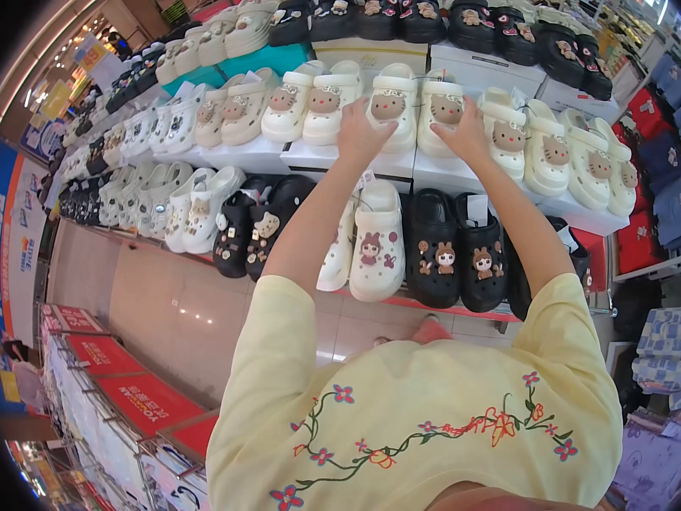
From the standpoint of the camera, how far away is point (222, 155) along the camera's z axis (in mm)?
627

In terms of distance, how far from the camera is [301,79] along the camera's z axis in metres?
0.478

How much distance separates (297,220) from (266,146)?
377 millimetres

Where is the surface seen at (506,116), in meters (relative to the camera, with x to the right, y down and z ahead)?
(0.304, -0.260, 0.363)

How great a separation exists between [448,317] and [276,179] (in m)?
1.097

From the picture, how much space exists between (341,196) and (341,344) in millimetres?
1133

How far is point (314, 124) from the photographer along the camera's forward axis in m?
0.482

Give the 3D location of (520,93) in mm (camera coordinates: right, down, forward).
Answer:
(387, -357, 387)

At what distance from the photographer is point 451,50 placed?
418 mm

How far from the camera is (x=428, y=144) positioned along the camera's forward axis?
46.1 centimetres

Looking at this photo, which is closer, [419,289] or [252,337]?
[252,337]

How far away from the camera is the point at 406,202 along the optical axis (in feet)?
1.958

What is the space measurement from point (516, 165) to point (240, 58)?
75.4 cm

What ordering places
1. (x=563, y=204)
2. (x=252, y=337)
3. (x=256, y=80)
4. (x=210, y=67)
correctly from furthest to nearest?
1. (x=210, y=67)
2. (x=256, y=80)
3. (x=563, y=204)
4. (x=252, y=337)

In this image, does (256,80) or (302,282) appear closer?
(302,282)

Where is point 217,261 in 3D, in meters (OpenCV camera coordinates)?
(-0.281, 0.014, 0.550)

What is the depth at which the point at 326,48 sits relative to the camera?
0.522 meters

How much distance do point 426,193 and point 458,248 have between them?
138mm

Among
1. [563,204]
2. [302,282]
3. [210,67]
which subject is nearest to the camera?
[302,282]

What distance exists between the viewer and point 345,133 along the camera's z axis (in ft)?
1.288

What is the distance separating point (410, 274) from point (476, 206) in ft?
0.658

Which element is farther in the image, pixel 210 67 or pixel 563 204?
pixel 210 67

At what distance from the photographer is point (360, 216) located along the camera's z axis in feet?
1.587
